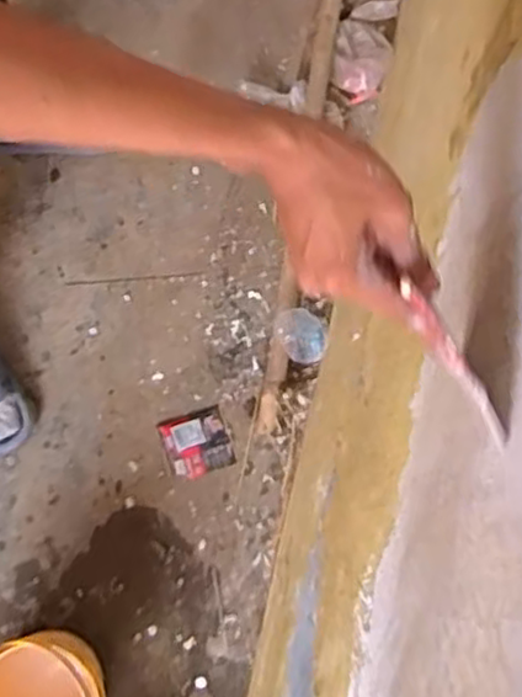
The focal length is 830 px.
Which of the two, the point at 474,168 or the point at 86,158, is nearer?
the point at 474,168

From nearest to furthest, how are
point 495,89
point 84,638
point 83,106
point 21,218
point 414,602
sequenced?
point 83,106 → point 414,602 → point 495,89 → point 84,638 → point 21,218

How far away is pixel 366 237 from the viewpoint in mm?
457

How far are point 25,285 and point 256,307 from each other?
0.356 metres

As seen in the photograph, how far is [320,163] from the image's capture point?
1.438ft

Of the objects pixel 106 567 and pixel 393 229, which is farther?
pixel 106 567

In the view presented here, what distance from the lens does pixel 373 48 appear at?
4.326 ft

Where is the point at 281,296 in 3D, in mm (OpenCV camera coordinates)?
(31, -83, 1282)

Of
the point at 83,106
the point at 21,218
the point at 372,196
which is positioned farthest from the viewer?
the point at 21,218

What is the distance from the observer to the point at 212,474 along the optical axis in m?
1.224

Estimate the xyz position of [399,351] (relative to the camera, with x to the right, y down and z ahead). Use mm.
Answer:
(125, 1, 768)

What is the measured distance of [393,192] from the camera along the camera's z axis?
1.468 ft

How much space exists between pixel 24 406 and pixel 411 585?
761mm

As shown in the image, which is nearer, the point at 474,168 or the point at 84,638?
the point at 474,168

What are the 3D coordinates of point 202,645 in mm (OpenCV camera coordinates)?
(-80, 395, 1163)

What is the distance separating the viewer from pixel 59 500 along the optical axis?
3.903ft

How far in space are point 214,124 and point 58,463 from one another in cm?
87.2

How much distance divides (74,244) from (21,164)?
163 mm

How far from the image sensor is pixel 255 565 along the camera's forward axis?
1.197 meters

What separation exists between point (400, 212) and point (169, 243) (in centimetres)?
86.4

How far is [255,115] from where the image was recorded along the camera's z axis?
42.9 cm

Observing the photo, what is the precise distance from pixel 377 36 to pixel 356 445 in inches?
30.75

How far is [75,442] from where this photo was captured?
1.214m
